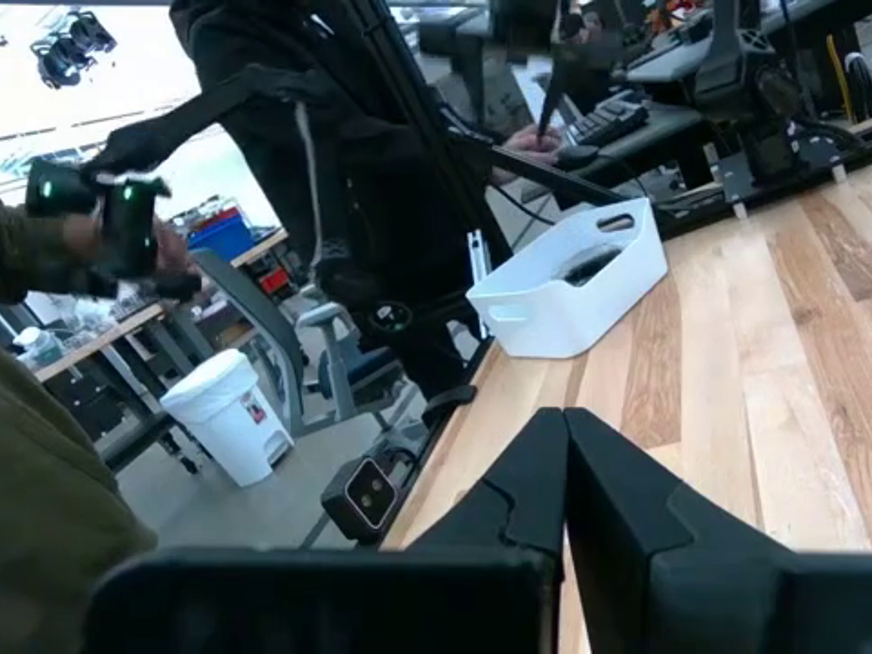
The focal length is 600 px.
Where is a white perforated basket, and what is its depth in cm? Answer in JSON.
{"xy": [549, 317], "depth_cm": 56.2}
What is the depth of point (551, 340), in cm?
58.3
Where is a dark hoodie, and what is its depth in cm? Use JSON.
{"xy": [238, 33], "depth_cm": 74.7}
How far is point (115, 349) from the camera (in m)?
3.10
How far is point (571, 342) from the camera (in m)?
0.57
